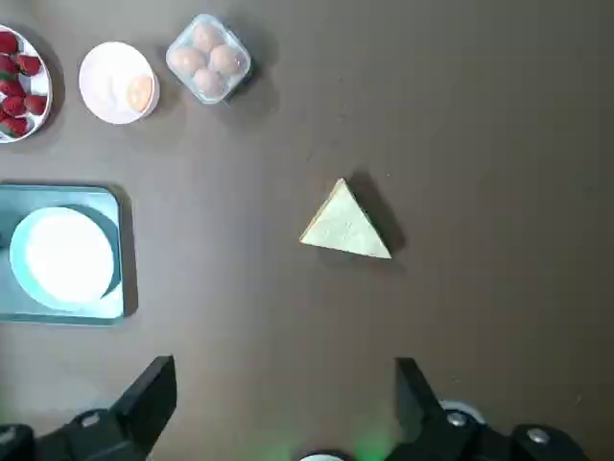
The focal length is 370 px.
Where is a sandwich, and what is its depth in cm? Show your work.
Pixel: (342, 225)
Endpoints: (320, 209), (390, 255)
Span in pixels = √((390 − 320)² + (255 − 209)²) = 84 px
Real span ≈ 13.4 cm
Depth = focal length × real span ÷ span in pixels = 370 × 13.4 ÷ 84 = 59.0 cm
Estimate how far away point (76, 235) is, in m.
0.617
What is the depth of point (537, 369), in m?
0.650
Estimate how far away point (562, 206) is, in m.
0.601
